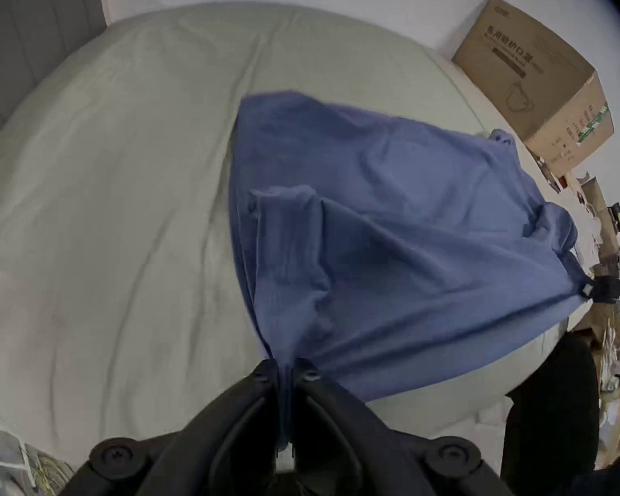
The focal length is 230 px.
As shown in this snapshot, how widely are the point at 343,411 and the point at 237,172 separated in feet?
0.58

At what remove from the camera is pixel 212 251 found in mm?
154

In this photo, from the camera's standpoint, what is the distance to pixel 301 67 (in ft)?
0.96

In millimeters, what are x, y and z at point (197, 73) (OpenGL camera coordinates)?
(-143, 243, -239)

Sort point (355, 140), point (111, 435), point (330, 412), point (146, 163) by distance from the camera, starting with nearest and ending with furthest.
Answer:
point (330, 412)
point (111, 435)
point (146, 163)
point (355, 140)

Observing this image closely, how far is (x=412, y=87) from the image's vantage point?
37.1 centimetres

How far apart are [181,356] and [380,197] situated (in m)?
0.19

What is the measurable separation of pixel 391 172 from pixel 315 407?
196 mm

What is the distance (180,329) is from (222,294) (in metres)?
0.04

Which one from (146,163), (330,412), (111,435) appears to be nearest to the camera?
(330,412)

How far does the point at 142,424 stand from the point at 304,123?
28.0cm

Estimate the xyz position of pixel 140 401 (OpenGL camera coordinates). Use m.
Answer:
(-0.109, -0.101, -0.104)

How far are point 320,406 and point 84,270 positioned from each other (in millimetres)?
185

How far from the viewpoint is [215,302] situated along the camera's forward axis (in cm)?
14.2

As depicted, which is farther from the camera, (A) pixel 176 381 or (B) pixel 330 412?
(A) pixel 176 381

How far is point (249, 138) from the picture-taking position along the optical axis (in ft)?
0.64

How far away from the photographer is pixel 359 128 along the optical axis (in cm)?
21.5

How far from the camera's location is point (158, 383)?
11.2 centimetres

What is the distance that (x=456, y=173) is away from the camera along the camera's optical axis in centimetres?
22.2

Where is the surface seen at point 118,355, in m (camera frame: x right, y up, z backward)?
(-0.125, -0.070, -0.109)

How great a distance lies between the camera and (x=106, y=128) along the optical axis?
0.17 metres

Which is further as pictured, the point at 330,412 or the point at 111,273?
the point at 111,273

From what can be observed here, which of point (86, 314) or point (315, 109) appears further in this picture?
point (315, 109)
